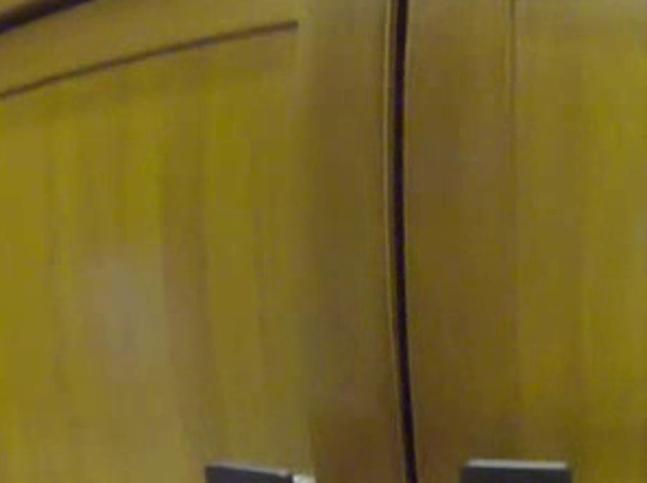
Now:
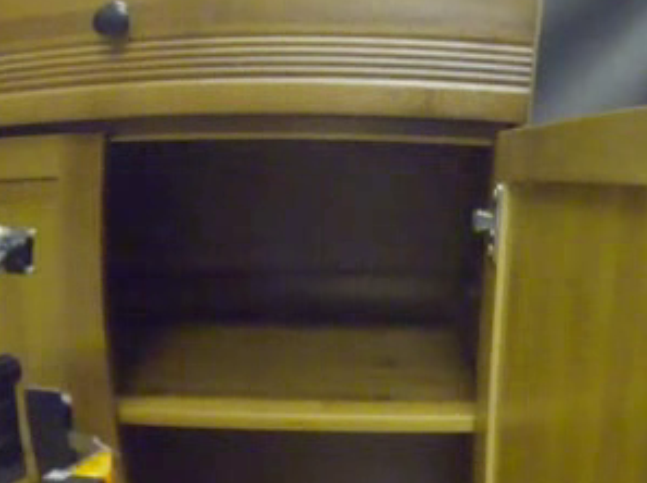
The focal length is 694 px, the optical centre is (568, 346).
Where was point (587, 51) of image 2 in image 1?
out of view
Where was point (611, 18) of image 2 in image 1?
out of view
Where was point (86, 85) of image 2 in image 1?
out of view
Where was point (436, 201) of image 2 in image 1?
out of view
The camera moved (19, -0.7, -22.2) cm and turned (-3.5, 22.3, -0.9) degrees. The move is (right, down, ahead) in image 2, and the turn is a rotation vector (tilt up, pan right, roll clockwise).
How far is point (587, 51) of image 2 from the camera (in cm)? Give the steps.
Same point in image 1: out of view, so can't triangulate
Estimated depth ≈ 102.9 cm
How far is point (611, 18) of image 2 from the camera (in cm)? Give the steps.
Same point in image 1: out of view, so can't triangulate
Estimated depth ≈ 103.1 cm
